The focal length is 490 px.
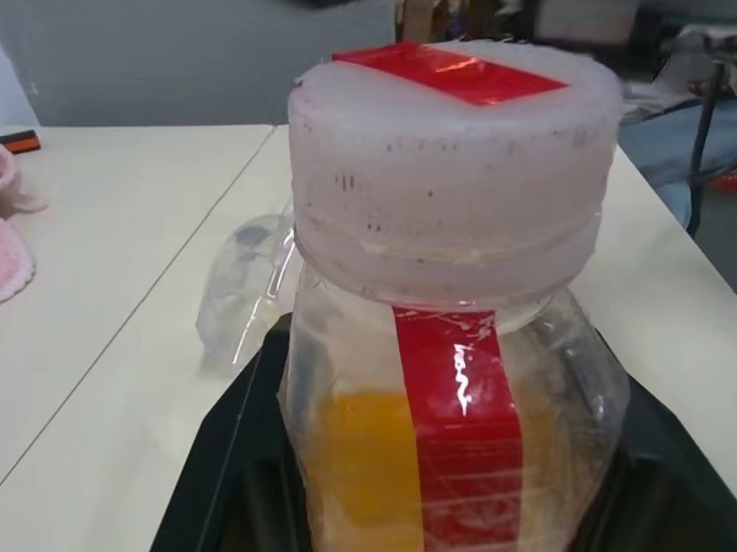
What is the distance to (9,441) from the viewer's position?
0.25 meters

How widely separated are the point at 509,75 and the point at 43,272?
421mm

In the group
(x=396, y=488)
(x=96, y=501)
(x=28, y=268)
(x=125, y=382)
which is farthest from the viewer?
(x=28, y=268)

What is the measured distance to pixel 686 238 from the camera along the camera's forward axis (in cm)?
36.8

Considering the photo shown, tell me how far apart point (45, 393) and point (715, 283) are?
43.2 cm

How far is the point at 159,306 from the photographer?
336 mm

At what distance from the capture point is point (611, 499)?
0.201 feet

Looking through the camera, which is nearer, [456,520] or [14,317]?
[456,520]

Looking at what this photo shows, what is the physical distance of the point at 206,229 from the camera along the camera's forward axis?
418 mm

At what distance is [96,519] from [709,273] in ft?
1.30

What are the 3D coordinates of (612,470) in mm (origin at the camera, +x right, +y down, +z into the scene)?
(31, 25, 61)

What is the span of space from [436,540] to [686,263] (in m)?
0.36

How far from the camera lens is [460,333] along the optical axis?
0.194 ft

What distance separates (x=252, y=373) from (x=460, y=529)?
35 mm

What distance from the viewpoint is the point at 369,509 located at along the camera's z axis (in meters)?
0.06

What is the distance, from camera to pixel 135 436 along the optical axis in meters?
0.25

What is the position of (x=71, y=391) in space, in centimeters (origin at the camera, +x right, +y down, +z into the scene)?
(-17.2, 6.7, 28.1)

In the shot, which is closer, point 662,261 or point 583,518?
point 583,518

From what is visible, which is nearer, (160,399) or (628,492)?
(628,492)

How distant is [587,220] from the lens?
0.06 metres

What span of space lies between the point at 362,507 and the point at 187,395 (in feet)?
0.77

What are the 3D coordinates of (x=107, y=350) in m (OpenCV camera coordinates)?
(-0.165, 0.047, 0.305)

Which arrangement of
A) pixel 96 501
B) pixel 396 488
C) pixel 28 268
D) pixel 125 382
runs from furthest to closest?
pixel 28 268, pixel 125 382, pixel 96 501, pixel 396 488
